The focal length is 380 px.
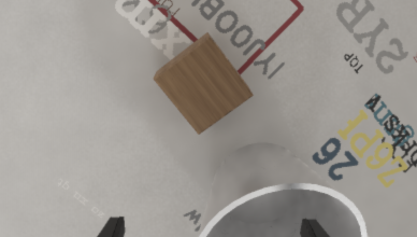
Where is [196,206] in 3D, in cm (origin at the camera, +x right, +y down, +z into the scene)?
(-0.8, 6.0, 25.2)

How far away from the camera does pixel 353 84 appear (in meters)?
0.228

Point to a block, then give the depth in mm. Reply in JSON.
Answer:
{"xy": [202, 83], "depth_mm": 202}

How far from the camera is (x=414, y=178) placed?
25.3 centimetres

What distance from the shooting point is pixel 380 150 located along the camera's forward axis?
244 millimetres

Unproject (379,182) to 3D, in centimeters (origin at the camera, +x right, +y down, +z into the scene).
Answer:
(12.4, 4.7, 25.3)

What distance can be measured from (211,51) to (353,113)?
10.7 cm

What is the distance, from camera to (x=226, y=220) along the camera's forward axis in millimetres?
243

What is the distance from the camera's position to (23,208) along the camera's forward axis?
0.820 ft

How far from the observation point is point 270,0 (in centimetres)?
21.0

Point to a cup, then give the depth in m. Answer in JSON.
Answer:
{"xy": [265, 234], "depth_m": 0.244}

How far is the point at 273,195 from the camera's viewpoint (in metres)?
0.247

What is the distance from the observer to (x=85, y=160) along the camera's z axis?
23.8 centimetres
